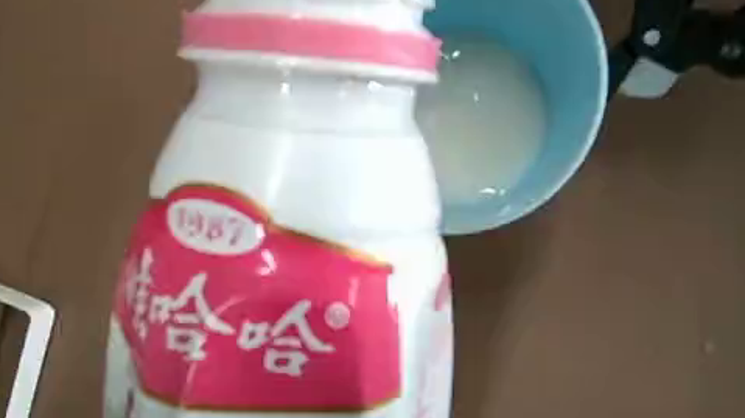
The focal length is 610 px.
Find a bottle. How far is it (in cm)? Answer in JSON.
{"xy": [282, 342], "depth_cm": 7.5}
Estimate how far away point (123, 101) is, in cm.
26.8
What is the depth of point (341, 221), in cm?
7.7
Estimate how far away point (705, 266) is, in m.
0.213
